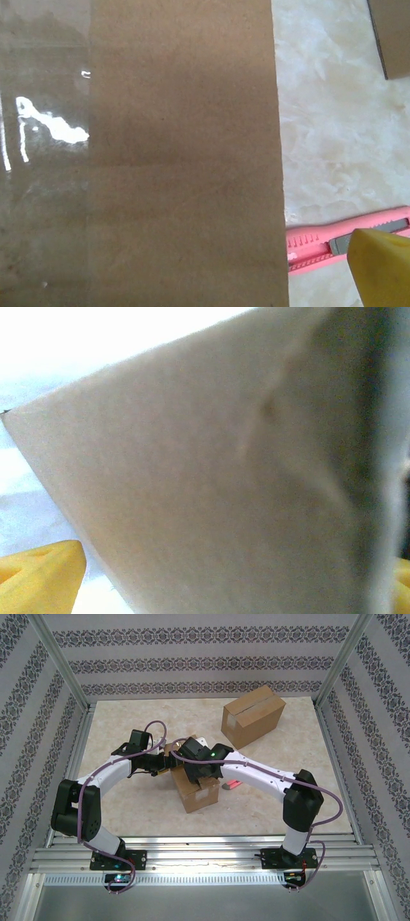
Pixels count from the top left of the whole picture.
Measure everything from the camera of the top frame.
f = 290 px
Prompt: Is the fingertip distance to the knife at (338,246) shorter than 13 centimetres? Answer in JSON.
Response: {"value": false}

